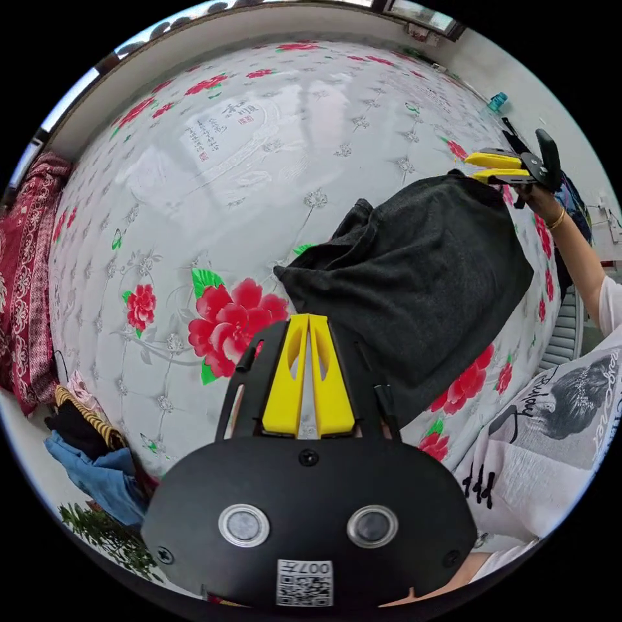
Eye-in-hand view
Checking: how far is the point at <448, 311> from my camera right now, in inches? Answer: around 9.0 inches
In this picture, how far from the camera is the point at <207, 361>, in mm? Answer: around 238 millimetres
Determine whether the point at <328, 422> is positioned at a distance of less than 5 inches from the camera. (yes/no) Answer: yes
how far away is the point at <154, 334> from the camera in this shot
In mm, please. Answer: around 230 millimetres
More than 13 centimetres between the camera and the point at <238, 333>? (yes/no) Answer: yes
